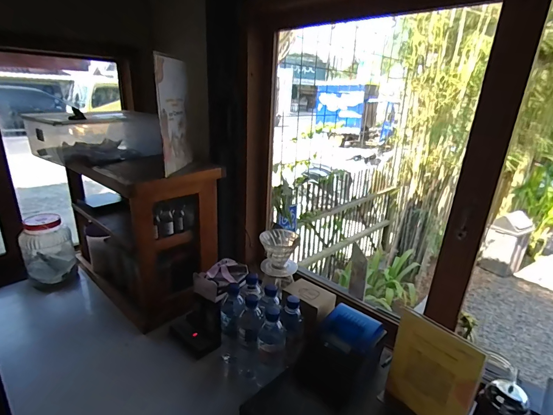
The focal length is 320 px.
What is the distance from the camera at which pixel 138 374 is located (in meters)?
0.808

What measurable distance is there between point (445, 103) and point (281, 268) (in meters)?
2.159

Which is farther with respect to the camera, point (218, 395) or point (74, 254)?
point (74, 254)

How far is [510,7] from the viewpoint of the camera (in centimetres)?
58.9

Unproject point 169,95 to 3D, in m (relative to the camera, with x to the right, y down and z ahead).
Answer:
(-0.274, -0.287, 0.831)

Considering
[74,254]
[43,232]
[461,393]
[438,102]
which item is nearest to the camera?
[461,393]

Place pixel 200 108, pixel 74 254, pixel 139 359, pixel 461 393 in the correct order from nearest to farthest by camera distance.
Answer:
pixel 461 393 → pixel 139 359 → pixel 74 254 → pixel 200 108

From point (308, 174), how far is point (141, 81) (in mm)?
1512

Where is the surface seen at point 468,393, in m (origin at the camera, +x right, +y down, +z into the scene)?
(0.325, 0.315, 0.546)

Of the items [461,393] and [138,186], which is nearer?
[461,393]

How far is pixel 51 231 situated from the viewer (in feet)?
3.497

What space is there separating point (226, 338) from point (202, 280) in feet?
0.578

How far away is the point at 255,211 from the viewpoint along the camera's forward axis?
1143 millimetres

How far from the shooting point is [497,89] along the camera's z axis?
2.065 feet

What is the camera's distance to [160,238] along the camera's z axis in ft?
2.987

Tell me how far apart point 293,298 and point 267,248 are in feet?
0.556

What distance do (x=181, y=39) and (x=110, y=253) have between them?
0.851 m

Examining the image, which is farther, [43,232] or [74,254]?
[74,254]

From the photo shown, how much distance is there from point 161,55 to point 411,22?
92.00 inches

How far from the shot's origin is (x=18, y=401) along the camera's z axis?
0.747 meters

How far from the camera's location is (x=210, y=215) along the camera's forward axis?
3.314ft

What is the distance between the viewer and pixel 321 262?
282.7cm

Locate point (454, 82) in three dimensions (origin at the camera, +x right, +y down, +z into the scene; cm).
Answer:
(127.2, -89.4, 235.7)
